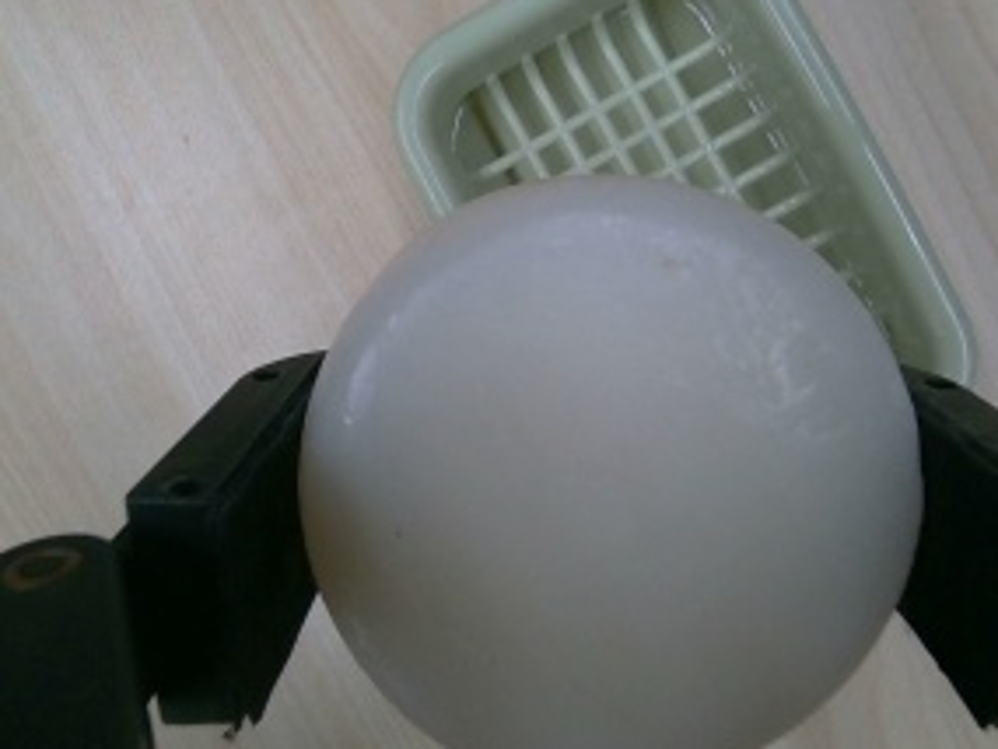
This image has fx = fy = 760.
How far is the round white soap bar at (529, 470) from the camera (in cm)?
7.7
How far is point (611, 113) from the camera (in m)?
0.17
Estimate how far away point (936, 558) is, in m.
0.08
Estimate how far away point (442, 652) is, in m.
0.07
